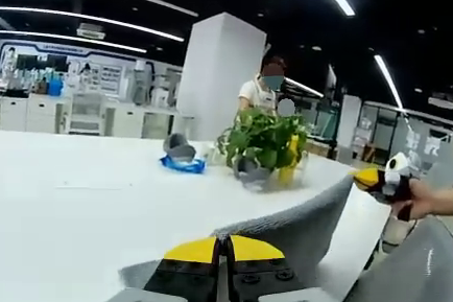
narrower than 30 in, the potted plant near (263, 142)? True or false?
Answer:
True.
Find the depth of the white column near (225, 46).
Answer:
Approx. 350.7 cm.
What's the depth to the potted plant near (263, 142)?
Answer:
Approx. 85.5 cm.
